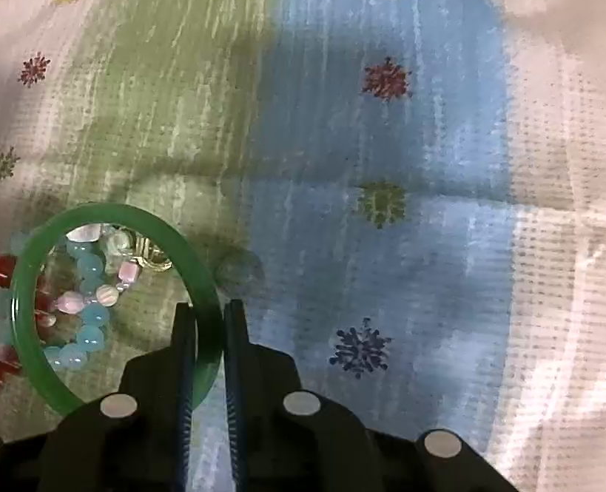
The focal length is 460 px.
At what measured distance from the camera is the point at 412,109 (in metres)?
0.19

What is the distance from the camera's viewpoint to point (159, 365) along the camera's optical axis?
0.09 metres

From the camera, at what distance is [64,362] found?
17.4 cm

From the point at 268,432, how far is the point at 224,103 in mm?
159

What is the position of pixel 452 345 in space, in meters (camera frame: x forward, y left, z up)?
(0.171, -0.060, -0.039)

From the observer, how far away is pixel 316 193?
18.7 centimetres

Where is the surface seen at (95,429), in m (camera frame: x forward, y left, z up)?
(0.068, 0.034, -0.033)

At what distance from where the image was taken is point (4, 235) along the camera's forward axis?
0.19 meters

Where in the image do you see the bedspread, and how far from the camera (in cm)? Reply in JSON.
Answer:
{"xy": [360, 100], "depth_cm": 19.5}

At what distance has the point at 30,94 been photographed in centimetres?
20.7

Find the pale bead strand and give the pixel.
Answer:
(86,314)

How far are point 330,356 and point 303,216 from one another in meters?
0.06

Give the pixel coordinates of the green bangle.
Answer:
(26,322)

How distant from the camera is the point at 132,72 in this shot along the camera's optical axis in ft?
0.67

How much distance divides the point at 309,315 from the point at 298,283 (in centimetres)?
1.3

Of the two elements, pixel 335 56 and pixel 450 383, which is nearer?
pixel 450 383

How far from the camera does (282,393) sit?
8.8 cm

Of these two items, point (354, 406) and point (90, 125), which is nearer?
point (354, 406)

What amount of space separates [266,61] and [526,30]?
0.457 feet
